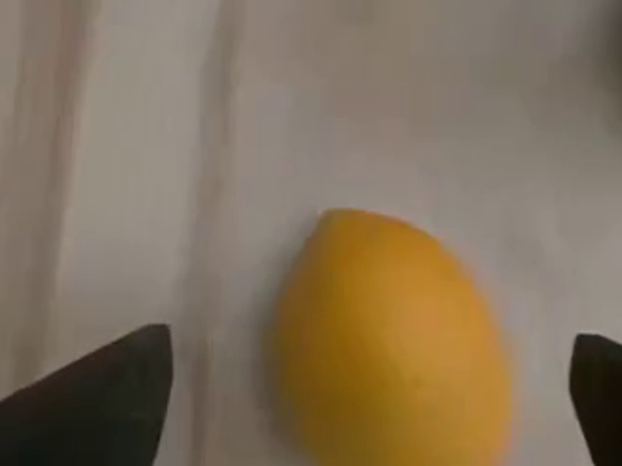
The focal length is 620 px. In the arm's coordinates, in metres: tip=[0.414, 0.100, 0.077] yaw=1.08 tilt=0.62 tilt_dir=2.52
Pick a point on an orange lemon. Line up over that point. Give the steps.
Orange lemon: pixel (390, 356)
Spot straight below the gripper: (356, 365)
Offset right in the picture: about 0.008 m
Offset up in the picture: about 0.002 m
Picture right, in the arm's axes = (cos(yaw), sin(yaw)) = (cos(1.08), sin(1.08)) = (0.471, 0.882)
Picture up, in the arm's axes = (-sin(yaw), cos(yaw)) = (-0.882, 0.471)
Move = offset right * picture right + offset up * picture up = 0.008 * (0.471, 0.882) + 0.002 * (-0.882, 0.471) = (0.002, 0.008) m
Target = tip + move = (0.414, 0.100) + (0.002, 0.008) = (0.416, 0.108) m
Distance to move = sqrt(0.002^2 + 0.008^2) = 0.008 m
Lined up before moving (within 0.02 m)? 0.008 < 0.02, so yes
